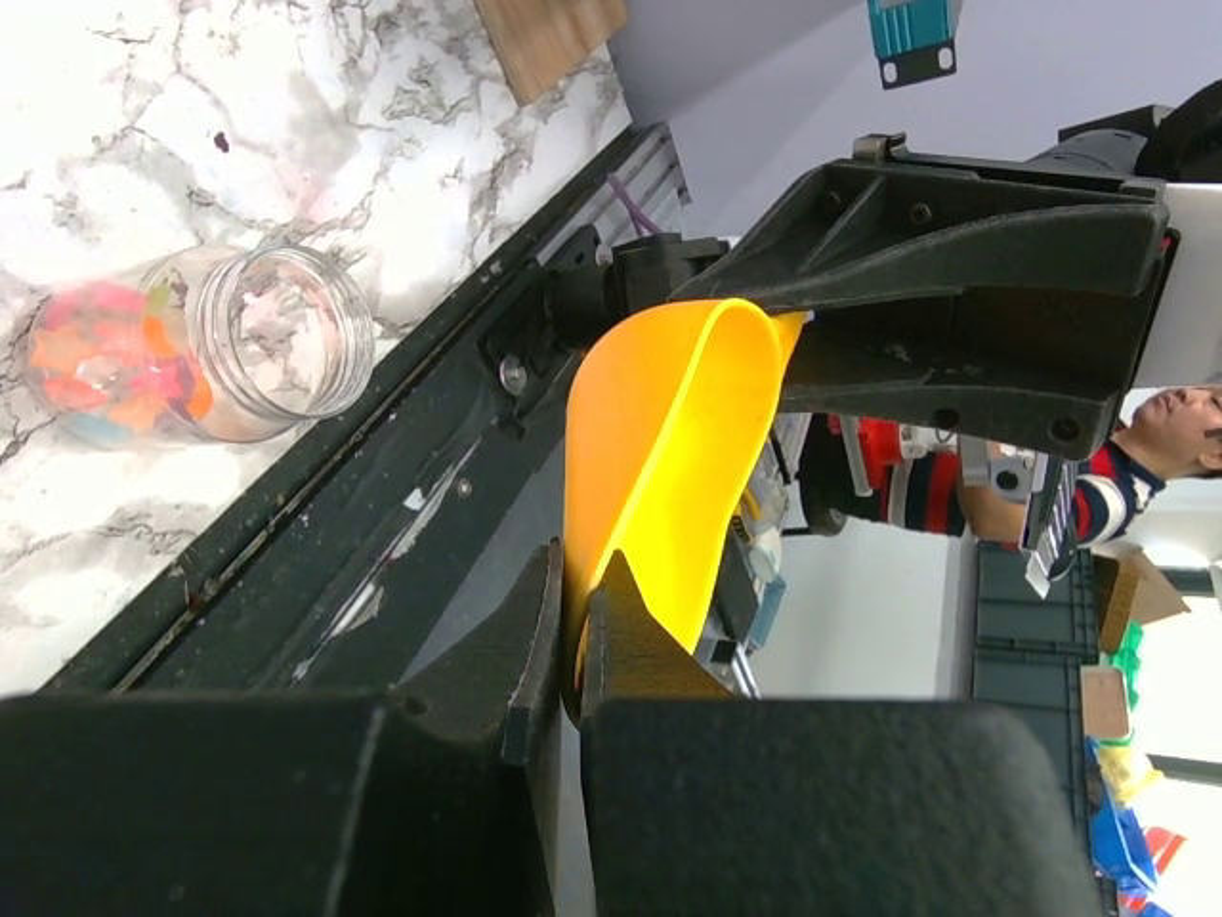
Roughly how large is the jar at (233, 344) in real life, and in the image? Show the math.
True size ≈ 13.8 cm
Endpoints: (27, 350), (372, 340)
Apparent size = sqrt((372 - 27)^2 + (350 - 340)^2) = 345 px
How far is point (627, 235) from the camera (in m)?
0.736
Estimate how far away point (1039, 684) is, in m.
2.200
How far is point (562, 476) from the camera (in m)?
0.620
